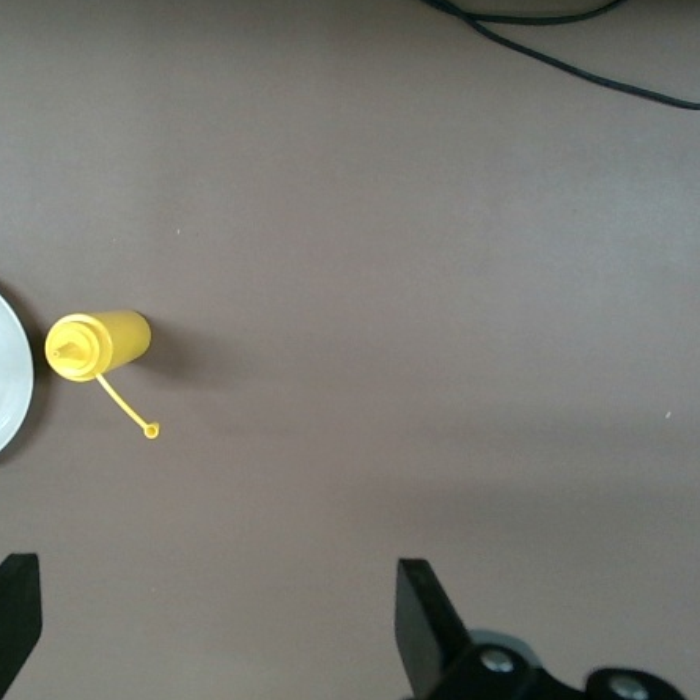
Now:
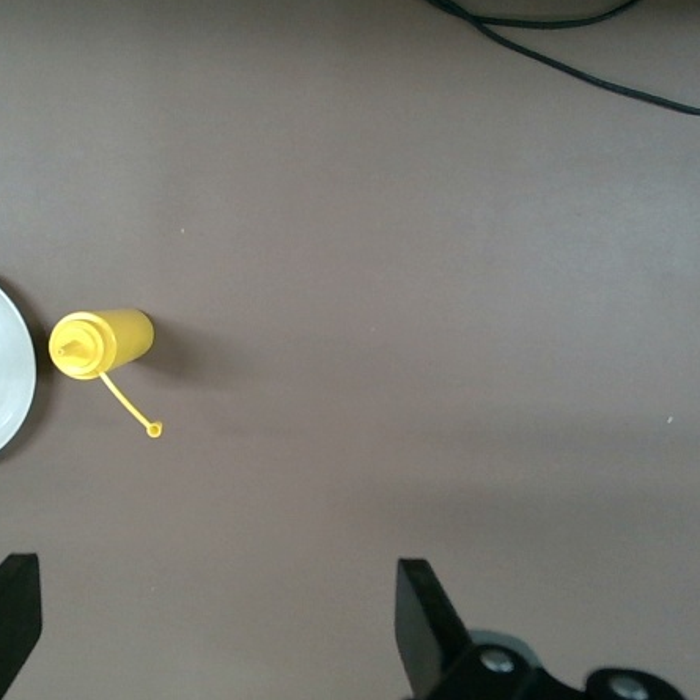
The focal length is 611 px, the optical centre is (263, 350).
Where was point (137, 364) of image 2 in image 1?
[134, 365]
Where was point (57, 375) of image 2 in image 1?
[54, 377]
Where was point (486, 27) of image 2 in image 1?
[480, 24]
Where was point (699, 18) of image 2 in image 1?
[692, 12]
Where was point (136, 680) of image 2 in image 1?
[137, 681]
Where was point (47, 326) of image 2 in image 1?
[44, 328]
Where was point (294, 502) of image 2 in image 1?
[294, 502]
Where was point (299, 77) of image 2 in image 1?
[293, 77]
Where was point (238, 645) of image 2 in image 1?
[239, 646]
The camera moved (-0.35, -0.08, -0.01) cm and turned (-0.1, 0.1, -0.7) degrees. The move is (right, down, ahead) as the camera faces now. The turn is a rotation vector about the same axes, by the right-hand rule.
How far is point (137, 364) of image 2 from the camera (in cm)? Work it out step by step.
Same point in image 1: (134, 365)
Lens distortion: small
With the camera's turn undone = (134, 365) rotated by (0.1, -0.1, 0.7) degrees = (133, 362)
Parallax in x = 133 − 137 = -4 px, too small to triangulate
Depth ≈ 56.6 cm
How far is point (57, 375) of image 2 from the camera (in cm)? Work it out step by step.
Same point in image 1: (54, 377)
Lens distortion: small
With the camera's turn undone = (54, 377) rotated by (0.1, -0.1, 0.7) degrees = (53, 373)
Parallax in x = 53 − 57 = -4 px, too small to triangulate
Depth ≈ 57.0 cm
